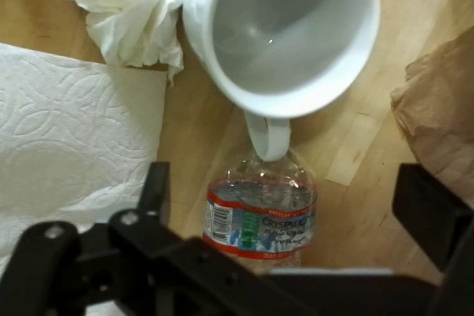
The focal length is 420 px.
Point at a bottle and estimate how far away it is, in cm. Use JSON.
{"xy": [261, 196], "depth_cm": 27.3}
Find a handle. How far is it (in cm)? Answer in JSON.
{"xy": [269, 131], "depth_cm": 22.1}
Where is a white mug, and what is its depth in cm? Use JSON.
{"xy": [281, 0], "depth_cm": 25.4}
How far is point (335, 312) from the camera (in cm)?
8.4
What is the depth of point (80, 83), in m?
0.25
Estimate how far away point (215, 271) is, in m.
0.09
